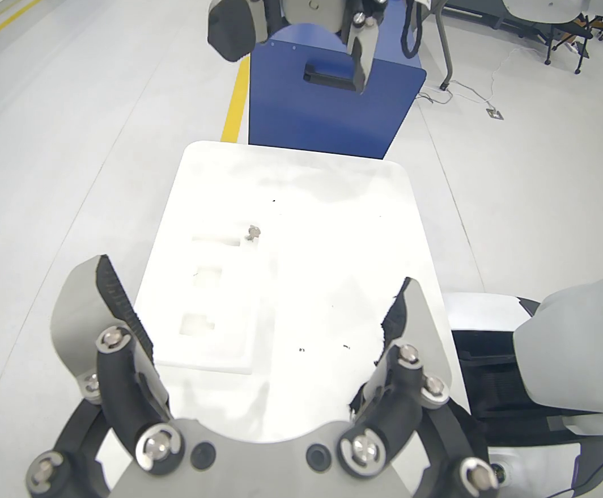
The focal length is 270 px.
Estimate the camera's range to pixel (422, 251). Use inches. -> 25.3
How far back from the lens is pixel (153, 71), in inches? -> 76.5
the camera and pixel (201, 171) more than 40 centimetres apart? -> yes
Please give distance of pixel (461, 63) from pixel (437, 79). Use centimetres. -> 57.2
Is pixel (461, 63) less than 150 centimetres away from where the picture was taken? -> no
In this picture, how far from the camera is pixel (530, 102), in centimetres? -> 266.1
